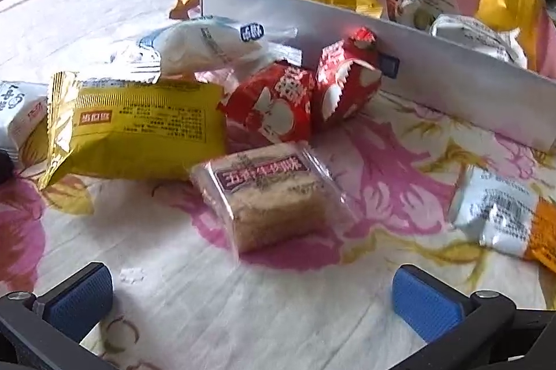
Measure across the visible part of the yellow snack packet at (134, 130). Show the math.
Actual size ≈ 4.3 cm
Endpoints: (131, 178), (139, 82)
Size in pixels = √((139 - 131)² + (178 - 82)²) = 96 px
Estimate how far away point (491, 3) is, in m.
0.291
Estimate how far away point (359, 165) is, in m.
0.203
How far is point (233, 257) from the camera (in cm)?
15.9
